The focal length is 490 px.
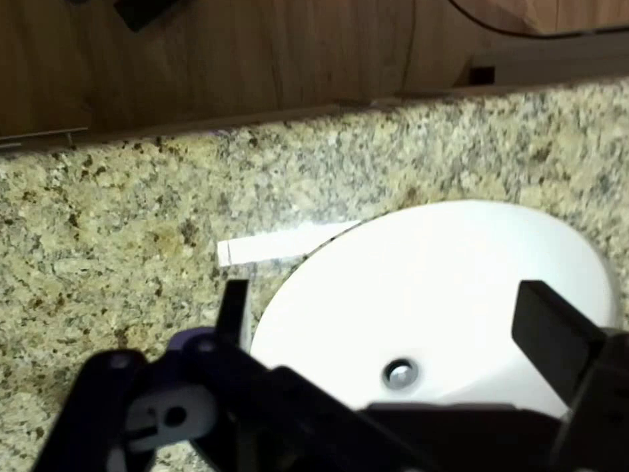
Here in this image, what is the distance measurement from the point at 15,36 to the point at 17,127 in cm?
20.0

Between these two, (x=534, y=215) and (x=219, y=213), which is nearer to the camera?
(x=219, y=213)

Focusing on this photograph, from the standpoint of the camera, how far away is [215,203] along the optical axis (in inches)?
17.53

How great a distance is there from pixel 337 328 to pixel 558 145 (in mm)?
288

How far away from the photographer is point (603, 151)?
0.497 metres

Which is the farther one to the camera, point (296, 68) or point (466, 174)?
point (296, 68)

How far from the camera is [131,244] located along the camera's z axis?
44.3 cm

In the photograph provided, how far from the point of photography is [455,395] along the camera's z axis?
601 mm

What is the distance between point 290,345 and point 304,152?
21.3cm

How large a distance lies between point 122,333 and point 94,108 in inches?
32.96

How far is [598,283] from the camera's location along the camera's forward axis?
0.552 metres

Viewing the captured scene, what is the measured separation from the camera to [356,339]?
1.801ft

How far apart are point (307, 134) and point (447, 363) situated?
1.077 feet

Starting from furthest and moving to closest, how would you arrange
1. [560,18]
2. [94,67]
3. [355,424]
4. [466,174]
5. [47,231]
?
[560,18] > [94,67] > [466,174] > [47,231] > [355,424]

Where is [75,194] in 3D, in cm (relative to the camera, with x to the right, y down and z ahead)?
(-21.1, -3.7, 42.3)

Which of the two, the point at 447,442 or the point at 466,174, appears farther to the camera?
the point at 466,174

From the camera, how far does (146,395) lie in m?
0.105

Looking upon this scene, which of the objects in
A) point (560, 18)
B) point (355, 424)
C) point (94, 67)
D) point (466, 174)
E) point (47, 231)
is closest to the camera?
point (355, 424)

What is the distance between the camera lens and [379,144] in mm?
455

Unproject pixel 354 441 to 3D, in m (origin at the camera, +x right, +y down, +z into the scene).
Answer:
(0.006, 0.032, 0.077)

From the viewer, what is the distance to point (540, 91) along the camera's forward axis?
46.8 cm

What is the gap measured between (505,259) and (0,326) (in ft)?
1.673

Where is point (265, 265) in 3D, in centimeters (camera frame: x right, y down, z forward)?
(-4.8, 2.8, 47.2)
